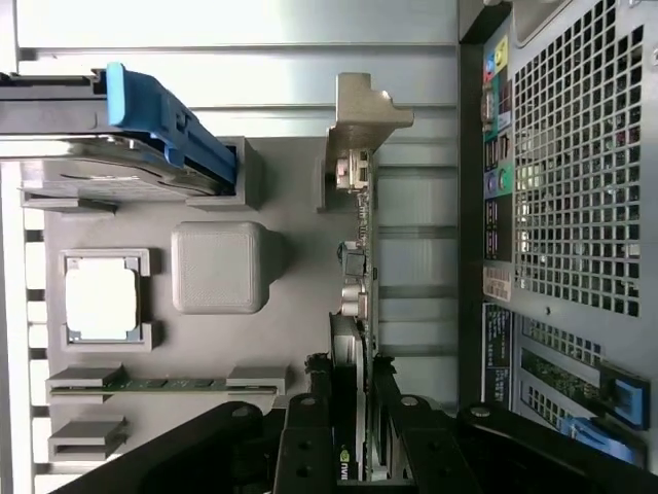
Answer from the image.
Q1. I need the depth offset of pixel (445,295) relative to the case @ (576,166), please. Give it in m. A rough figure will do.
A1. 0.11

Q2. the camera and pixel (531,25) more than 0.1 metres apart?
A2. Yes

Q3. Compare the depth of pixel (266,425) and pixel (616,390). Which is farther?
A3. pixel (616,390)

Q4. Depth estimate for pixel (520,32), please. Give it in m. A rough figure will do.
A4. 0.20

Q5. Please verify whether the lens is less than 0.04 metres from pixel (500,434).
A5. No

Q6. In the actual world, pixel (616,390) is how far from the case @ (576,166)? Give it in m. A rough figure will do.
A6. 0.08

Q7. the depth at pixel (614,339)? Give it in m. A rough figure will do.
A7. 0.14

